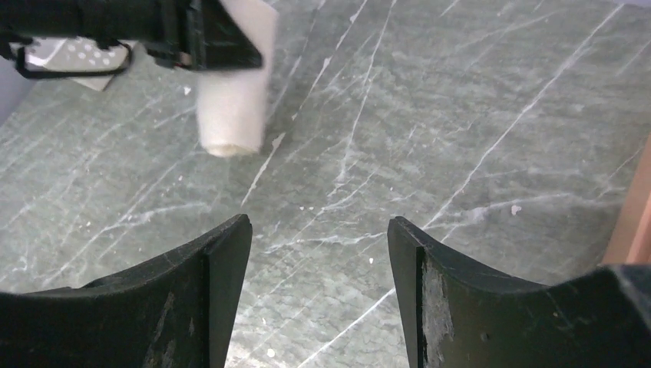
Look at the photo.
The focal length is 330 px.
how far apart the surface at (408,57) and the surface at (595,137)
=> Around 206 mm.
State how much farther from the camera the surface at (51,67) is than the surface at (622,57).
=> Around 143 mm.
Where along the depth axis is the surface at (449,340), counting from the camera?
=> Around 72 mm.
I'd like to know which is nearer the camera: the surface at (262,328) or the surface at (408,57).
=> The surface at (262,328).
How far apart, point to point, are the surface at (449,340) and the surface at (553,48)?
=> Around 386 mm.
